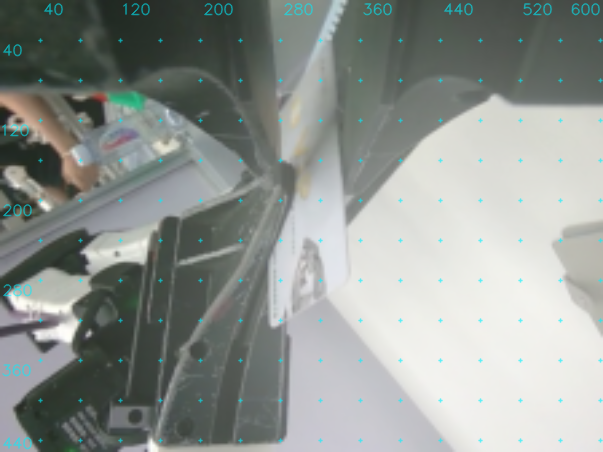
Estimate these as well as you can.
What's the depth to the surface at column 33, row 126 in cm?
About 118.8cm.
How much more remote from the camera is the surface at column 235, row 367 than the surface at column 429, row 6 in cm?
About 13.6cm.
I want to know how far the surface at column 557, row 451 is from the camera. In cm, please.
About 51.6cm.
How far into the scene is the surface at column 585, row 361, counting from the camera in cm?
About 42.2cm.
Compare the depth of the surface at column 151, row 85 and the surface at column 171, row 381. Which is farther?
The surface at column 171, row 381.
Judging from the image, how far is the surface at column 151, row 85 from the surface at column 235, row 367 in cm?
About 14.9cm.
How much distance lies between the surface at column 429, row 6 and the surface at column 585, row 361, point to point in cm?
About 47.4cm.
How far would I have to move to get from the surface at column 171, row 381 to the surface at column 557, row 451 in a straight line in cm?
About 53.0cm.
